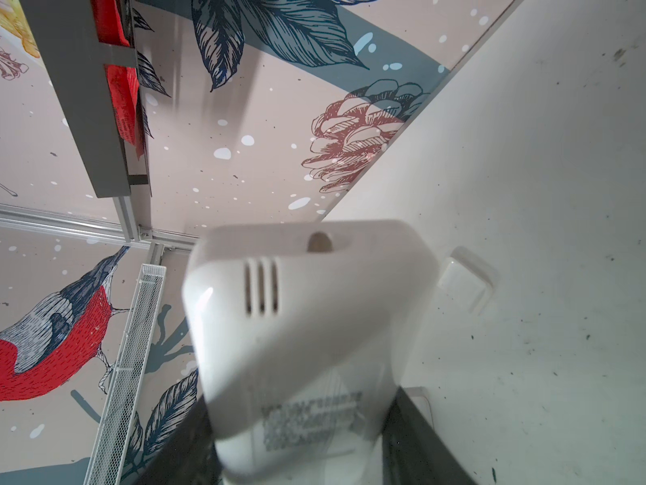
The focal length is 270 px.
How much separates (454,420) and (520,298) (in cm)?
12.6

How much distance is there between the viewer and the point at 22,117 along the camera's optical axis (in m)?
0.403

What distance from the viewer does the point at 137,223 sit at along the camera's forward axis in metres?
0.624

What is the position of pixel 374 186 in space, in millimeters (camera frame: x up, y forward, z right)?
(86, 457, 83)

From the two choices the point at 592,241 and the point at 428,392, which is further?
the point at 428,392

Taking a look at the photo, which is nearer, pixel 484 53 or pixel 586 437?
pixel 586 437

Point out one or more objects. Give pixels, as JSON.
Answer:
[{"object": "white remote control", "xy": [295, 319]}]

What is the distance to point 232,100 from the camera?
0.409 m

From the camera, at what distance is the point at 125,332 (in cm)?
57.3

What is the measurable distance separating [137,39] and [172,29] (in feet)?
0.167

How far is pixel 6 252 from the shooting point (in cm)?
56.9

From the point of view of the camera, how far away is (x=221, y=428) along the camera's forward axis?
0.219 feet

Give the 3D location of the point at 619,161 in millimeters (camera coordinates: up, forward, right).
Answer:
(52, 200, 202)

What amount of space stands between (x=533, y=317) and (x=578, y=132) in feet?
0.452

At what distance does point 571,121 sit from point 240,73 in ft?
1.212

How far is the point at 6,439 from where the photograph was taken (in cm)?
48.1

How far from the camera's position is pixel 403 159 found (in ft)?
1.310

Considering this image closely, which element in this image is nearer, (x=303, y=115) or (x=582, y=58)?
(x=582, y=58)
